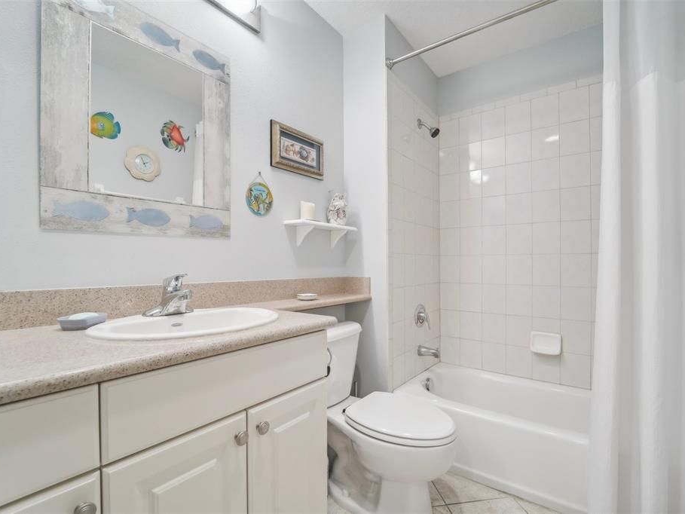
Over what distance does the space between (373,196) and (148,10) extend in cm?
125

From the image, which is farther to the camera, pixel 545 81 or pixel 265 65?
pixel 545 81

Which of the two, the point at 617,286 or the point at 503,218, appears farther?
the point at 503,218

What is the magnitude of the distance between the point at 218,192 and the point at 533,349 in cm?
203

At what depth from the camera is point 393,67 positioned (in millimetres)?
1917

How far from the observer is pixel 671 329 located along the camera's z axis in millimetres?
956

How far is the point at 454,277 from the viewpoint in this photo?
7.73 feet

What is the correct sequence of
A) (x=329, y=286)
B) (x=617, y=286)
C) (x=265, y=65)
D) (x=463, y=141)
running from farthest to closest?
(x=463, y=141) → (x=329, y=286) → (x=265, y=65) → (x=617, y=286)

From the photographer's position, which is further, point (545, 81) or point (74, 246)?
point (545, 81)

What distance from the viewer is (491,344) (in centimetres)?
219

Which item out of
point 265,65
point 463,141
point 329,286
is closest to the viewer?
point 265,65

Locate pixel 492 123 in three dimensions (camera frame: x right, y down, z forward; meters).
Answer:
(1.03, -0.92, 2.20)

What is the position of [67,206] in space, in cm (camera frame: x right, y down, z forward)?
(-84, -15, 99)

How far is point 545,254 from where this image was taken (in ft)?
6.61

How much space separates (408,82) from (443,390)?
2061mm

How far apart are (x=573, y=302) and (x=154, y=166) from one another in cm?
229

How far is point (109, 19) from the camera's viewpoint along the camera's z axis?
42.5 inches

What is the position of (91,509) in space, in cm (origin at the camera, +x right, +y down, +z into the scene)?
(-46, 46, 60)

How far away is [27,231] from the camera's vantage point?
0.92m

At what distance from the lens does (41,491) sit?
55cm

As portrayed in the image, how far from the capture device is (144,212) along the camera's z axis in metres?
1.15

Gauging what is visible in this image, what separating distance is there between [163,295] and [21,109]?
64 cm

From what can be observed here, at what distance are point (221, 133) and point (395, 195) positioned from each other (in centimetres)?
100
